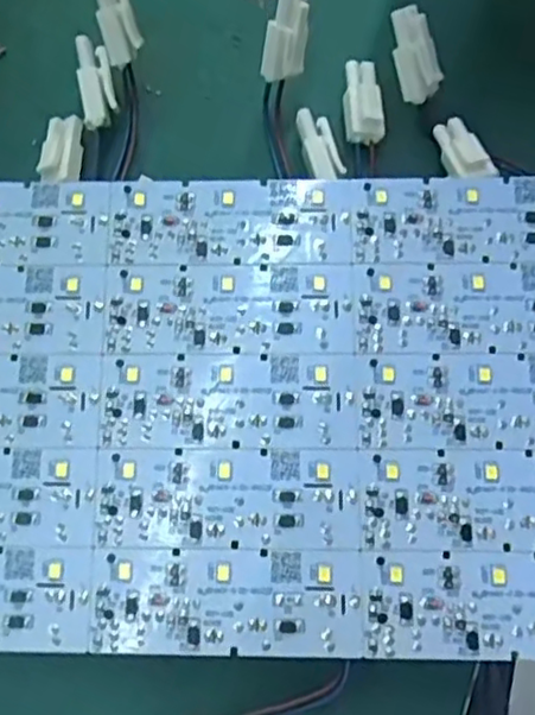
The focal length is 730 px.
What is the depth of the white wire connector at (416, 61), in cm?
21.5
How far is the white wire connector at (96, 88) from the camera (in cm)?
21.8
